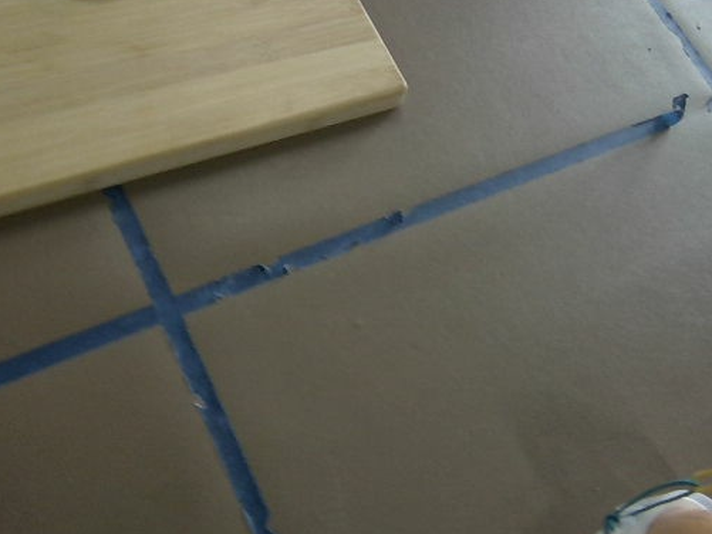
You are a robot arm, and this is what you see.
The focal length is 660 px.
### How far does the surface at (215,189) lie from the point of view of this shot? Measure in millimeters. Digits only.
336

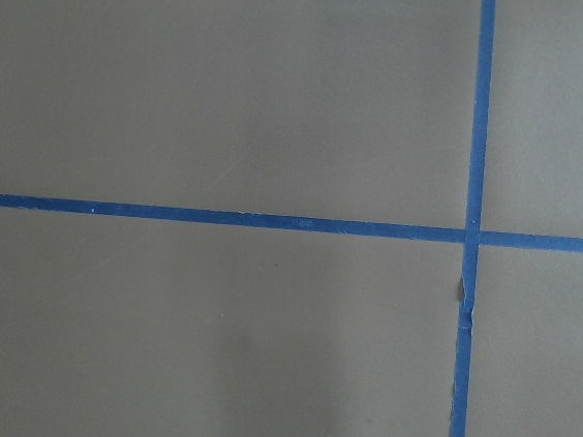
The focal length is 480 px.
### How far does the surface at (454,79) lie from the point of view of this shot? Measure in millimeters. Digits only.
347

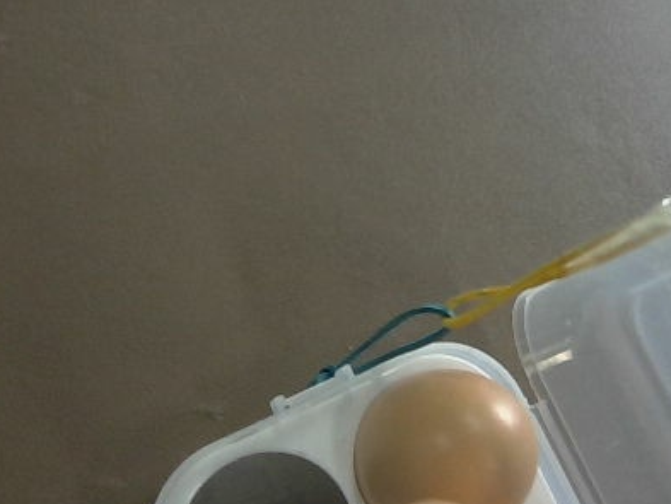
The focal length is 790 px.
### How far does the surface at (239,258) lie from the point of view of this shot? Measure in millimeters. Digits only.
241

